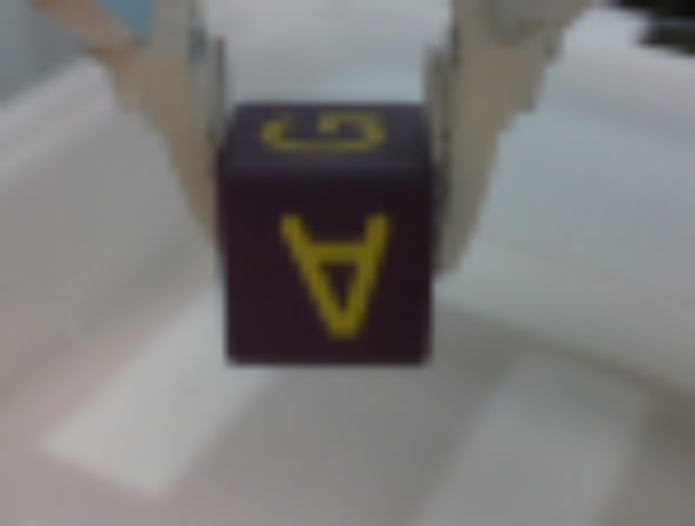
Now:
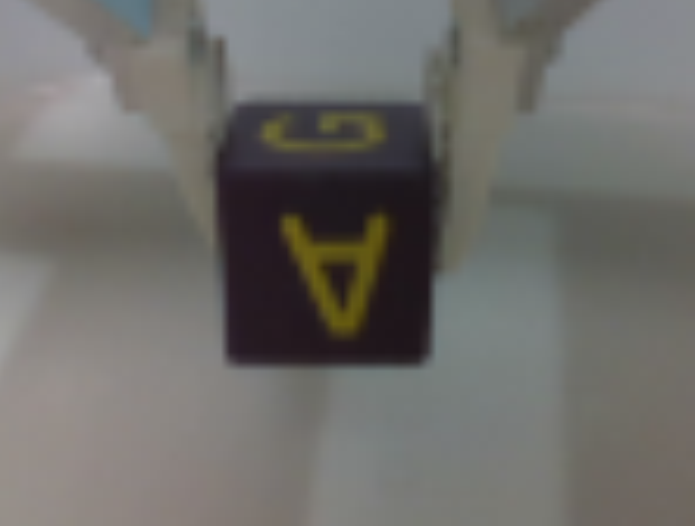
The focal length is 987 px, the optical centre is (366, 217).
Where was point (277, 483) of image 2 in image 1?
[403, 523]
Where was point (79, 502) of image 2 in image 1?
[288, 494]
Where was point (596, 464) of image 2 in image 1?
out of view
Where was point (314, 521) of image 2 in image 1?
out of view
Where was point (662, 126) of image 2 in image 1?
out of view
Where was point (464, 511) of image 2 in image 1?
out of view
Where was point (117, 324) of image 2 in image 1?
[339, 389]
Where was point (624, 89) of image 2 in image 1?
out of view
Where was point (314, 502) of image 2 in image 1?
out of view
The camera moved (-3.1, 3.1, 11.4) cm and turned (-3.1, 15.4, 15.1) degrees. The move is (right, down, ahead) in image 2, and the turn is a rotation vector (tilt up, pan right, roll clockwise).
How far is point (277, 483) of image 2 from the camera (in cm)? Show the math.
Same point in image 1: (403, 523)
Lens distortion: small
With the camera's turn undone = (403, 523) rotated by (3.1, -15.4, -15.1) degrees = (211, 485)
Shift in x = 211 − 277 = -66 px
Pixels from centre = 211 − 366 = -155 px
Depth = (focal length × move right − pixels from centre × move ahead) / shift = (987 × (-3.1) − (-155) × 11.4) / (-66) = (-3059.7 − (-1767)) / (-66) = -1292.7 / (-66) = 19.6 cm
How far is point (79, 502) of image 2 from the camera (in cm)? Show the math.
Same point in image 1: (288, 494)
Lens distortion: small
With the camera's turn undone = (288, 494) rotated by (3.1, -15.4, -15.1) degrees = (88, 496)
Shift in x = 88 − 79 = 9 px, too small to triangulate
Depth ≈ 19.3 cm
